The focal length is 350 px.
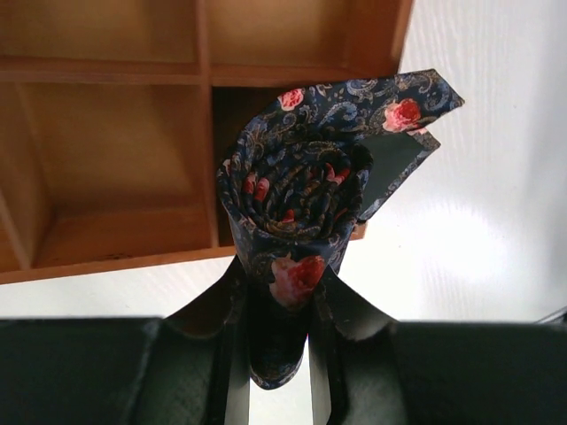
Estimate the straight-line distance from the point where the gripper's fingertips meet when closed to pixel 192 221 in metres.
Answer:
0.07

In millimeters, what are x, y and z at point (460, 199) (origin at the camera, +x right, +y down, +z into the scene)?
(146, -11, 282)

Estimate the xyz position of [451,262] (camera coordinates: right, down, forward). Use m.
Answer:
(0.158, 0.047, 0.321)

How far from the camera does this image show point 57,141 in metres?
0.17

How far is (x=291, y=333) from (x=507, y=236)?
0.30 meters

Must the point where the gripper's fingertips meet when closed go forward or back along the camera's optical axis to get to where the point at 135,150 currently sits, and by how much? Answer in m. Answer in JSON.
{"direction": "forward", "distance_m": 0.038}

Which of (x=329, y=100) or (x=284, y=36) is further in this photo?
(x=284, y=36)

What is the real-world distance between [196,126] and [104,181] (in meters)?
0.06

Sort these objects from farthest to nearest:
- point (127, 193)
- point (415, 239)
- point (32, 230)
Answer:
point (415, 239) > point (127, 193) > point (32, 230)

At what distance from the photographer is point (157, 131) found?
185 millimetres

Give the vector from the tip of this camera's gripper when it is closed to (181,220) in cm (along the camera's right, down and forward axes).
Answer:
(-5.7, -1.4, 4.8)

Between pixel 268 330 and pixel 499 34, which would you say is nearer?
pixel 268 330

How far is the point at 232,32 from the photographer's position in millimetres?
175

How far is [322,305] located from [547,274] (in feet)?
1.40

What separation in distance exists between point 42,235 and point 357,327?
0.569 ft

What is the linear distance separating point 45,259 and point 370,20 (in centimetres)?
20.0

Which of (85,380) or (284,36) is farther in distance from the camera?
(284,36)

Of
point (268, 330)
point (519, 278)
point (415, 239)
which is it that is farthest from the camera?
point (519, 278)

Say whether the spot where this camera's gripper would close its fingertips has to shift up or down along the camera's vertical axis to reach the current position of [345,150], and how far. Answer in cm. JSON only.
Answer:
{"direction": "up", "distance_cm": 4.1}

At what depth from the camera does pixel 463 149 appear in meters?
0.26

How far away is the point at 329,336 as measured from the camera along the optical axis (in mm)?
73

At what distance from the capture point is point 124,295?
23.2 cm

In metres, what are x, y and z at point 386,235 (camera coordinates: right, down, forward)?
(0.083, 0.018, 0.277)

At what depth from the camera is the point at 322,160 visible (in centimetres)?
12.7

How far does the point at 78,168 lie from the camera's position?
0.18 meters

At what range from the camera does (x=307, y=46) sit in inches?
7.43

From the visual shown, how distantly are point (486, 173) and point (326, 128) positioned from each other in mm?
207
